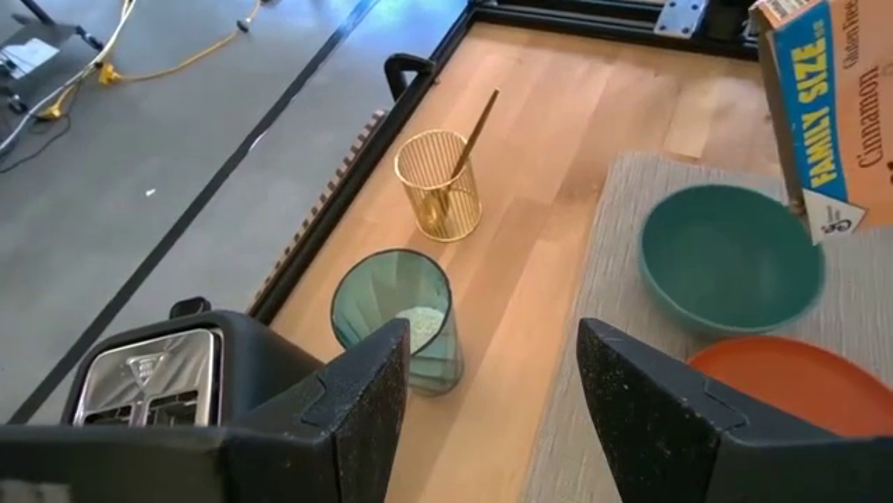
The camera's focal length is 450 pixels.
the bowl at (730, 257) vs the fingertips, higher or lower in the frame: higher
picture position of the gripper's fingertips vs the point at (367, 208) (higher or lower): lower
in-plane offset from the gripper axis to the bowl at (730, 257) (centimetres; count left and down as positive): [-27, 10]
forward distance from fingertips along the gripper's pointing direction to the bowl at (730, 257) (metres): 0.32
